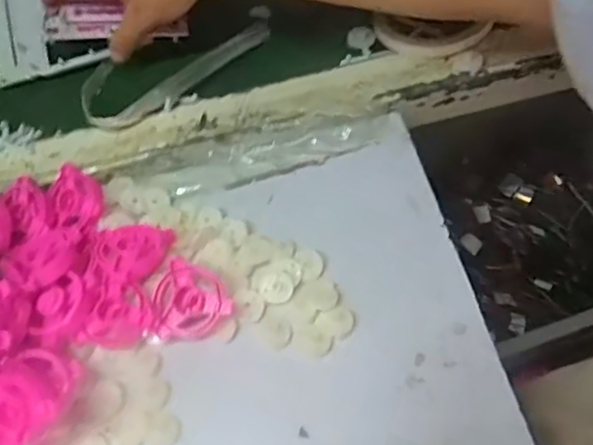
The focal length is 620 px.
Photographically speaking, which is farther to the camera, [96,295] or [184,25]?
[184,25]

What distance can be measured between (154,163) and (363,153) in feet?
0.537

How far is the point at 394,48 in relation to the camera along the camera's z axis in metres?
0.509

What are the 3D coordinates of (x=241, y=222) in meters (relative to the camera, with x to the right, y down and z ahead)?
(-0.041, 0.000, 0.459)

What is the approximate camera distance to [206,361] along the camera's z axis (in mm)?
416

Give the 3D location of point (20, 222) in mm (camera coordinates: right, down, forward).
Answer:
(-205, 0, 460)

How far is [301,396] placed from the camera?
1.315 feet

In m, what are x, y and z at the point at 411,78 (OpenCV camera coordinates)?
(0.091, -0.114, 0.493)

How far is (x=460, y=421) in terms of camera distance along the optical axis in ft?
1.255

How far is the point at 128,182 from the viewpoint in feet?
1.583

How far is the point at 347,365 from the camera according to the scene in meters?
0.407

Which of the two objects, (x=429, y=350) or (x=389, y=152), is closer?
(x=429, y=350)

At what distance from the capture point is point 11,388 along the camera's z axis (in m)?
0.368

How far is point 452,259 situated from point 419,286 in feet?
0.097

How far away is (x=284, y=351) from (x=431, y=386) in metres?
0.098

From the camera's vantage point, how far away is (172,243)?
0.446m

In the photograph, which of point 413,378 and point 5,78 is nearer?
point 413,378

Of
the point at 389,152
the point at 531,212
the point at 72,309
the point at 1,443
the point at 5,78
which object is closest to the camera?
the point at 1,443

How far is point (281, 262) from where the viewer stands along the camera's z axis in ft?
1.436

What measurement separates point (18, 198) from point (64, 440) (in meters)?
0.181

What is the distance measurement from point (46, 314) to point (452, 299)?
0.272 metres

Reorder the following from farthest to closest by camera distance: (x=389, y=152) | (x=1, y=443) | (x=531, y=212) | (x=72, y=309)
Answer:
(x=531, y=212) → (x=389, y=152) → (x=72, y=309) → (x=1, y=443)

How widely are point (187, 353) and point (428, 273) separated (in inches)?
6.82
